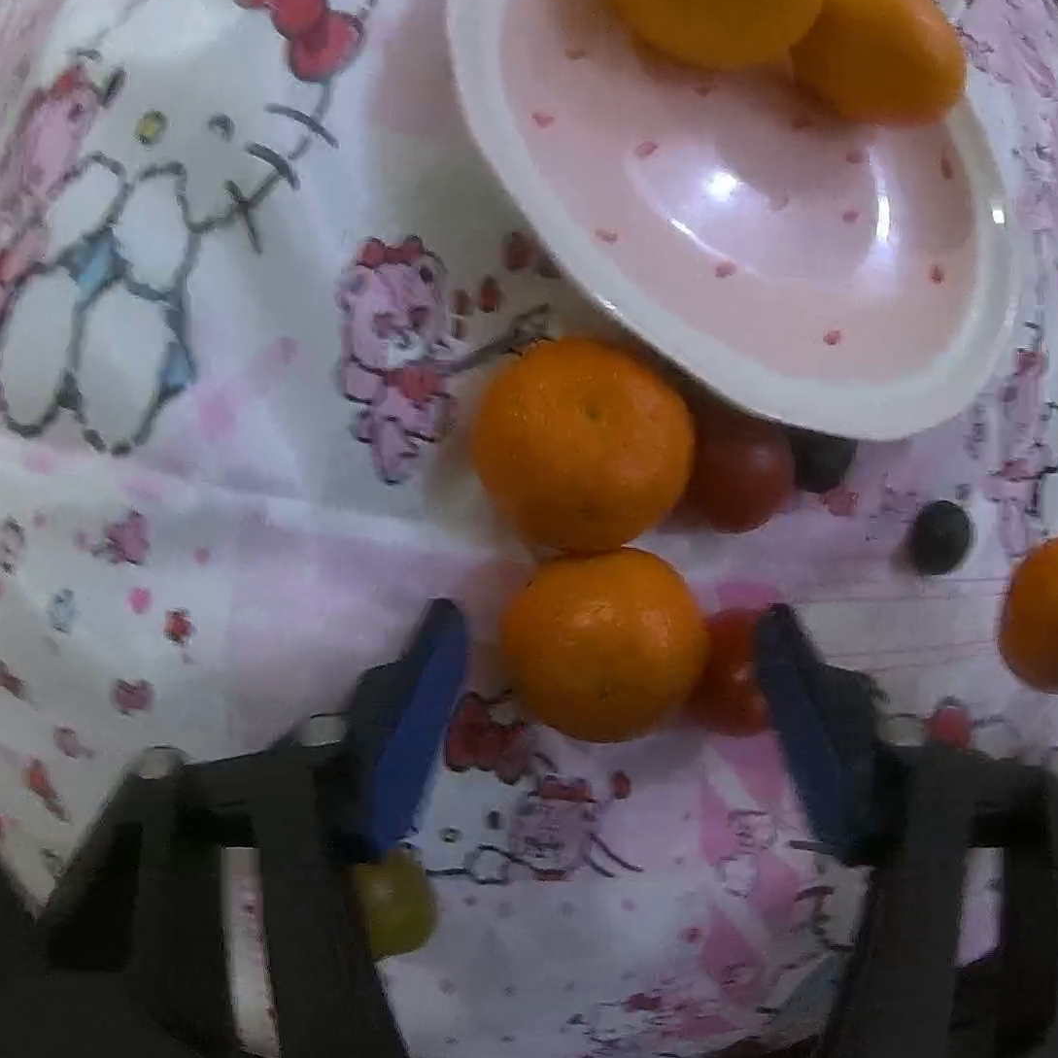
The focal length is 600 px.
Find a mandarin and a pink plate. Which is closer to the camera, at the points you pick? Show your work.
Mandarin: pixel (601, 641), depth ≈ 10.9 cm
Pink plate: pixel (801, 248), depth ≈ 16.4 cm
Depths: 10.9 < 16.4
Answer: mandarin
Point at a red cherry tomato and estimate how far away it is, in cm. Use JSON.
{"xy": [733, 675], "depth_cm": 12.5}
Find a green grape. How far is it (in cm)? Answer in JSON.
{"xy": [397, 908], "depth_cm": 9.3}
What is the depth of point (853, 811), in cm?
6.3
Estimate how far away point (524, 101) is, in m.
0.124
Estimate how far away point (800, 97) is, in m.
0.168
